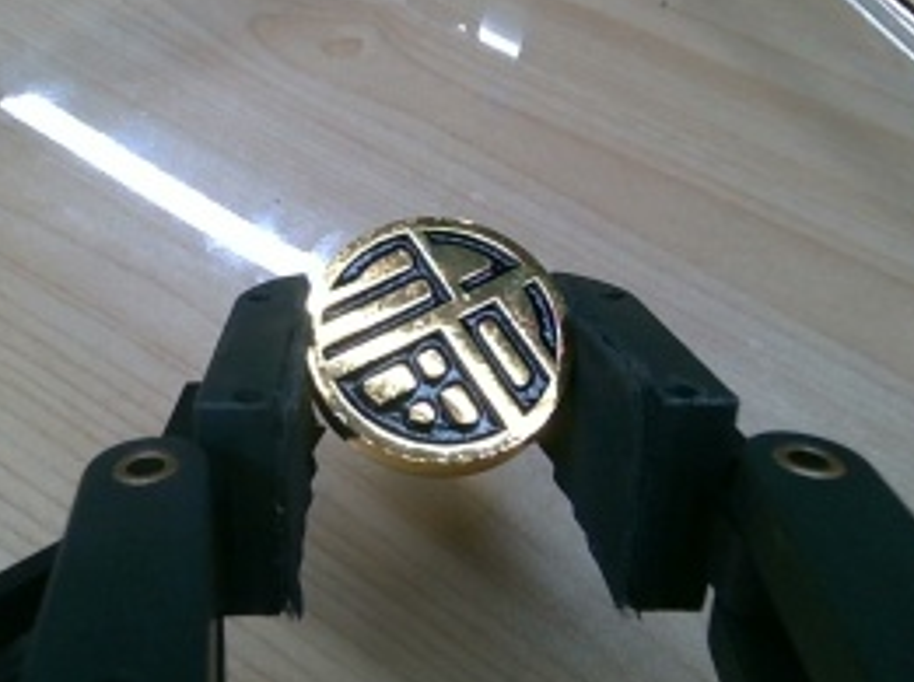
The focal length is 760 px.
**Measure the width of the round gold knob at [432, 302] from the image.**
~2.9 cm

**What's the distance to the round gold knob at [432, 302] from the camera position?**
~9.1 cm

